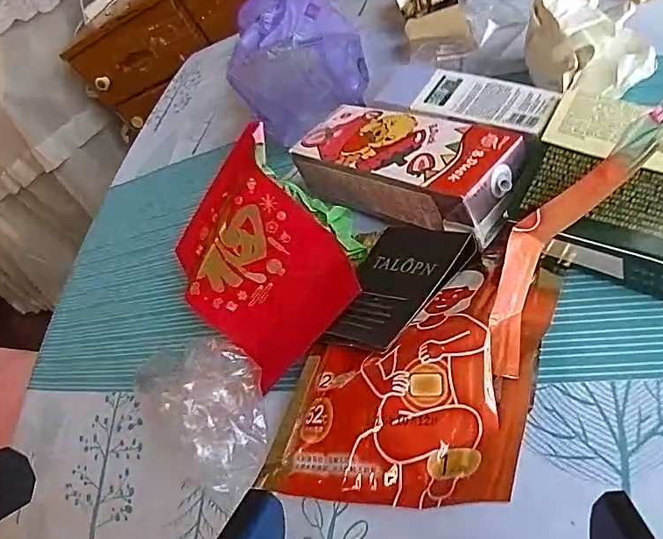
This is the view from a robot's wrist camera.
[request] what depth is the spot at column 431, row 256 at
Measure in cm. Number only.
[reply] 26.4
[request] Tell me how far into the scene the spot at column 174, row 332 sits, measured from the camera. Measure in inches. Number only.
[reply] 14.4
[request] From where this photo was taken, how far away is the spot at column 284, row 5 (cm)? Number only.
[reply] 38.5
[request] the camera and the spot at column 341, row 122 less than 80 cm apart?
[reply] yes
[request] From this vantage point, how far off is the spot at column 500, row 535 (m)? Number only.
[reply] 0.192
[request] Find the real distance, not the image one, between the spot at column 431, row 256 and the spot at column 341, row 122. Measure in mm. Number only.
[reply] 120
